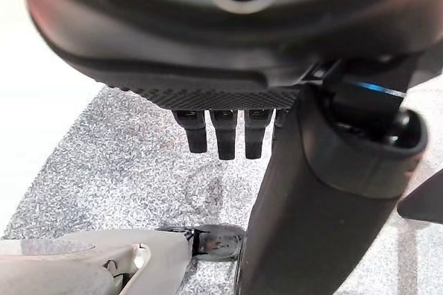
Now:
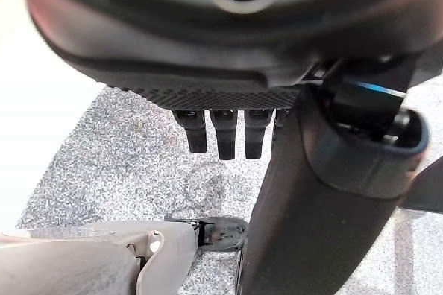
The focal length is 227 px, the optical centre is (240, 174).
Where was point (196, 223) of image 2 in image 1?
[191, 231]
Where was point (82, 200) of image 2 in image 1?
[74, 204]
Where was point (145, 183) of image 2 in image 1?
[140, 188]
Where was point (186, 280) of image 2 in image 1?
[179, 291]
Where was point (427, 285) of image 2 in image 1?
out of view
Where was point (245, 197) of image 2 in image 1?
[243, 204]
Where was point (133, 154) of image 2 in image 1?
[128, 158]
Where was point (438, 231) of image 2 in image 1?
out of view
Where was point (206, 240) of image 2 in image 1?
[200, 250]
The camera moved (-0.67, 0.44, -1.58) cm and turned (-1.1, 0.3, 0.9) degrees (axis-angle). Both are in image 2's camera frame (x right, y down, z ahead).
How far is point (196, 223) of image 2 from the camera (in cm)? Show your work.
Same point in image 1: (191, 231)
Lens distortion: small
Without the rotation = (191, 231) rotated by (1.1, -0.3, -0.9) degrees = (191, 227)
Disparity in x = 191 - 196 = -5 px, too small to triangulate
Depth: about 42.9 cm
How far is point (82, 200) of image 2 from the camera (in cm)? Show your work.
Same point in image 1: (74, 204)
Lens distortion: small
Without the rotation = (74, 204) rotated by (1.1, -0.3, -0.9) degrees = (73, 202)
Disparity in x = 73 - 82 = -9 px, too small to triangulate
Depth: about 45.2 cm
